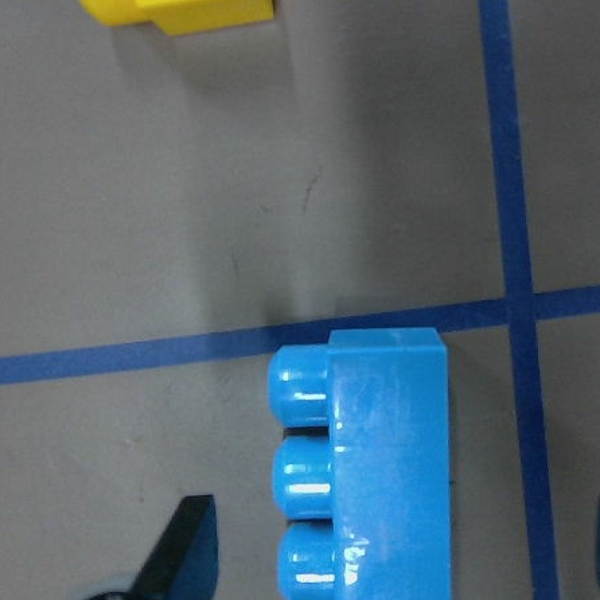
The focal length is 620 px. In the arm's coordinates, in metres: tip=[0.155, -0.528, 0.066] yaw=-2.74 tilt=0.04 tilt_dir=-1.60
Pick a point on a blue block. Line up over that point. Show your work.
Blue block: pixel (363, 486)
Spot straight below the gripper: (401, 453)
Offset right in the image ~ -0.012 m
Offset up in the image ~ -0.010 m
Image right, in the arm's axes = (cos(yaw), sin(yaw)) = (cos(-2.74), sin(-2.74)) = (-0.920, -0.391)
Image up, in the arm's axes = (-sin(yaw), cos(yaw)) = (0.391, -0.920)
Move = offset right * image right + offset up * image up = -0.012 * (-0.920, -0.391) + (-0.010) * (0.391, -0.920) = (0.007, 0.014) m
New position = tip + move = (0.155, -0.528) + (0.007, 0.014) = (0.162, -0.514) m
Distance to move = sqrt(0.007**2 + 0.014**2) = 0.016 m
Lined up to begin with (within 0.02 m)? 0.016 < 0.02, so yes
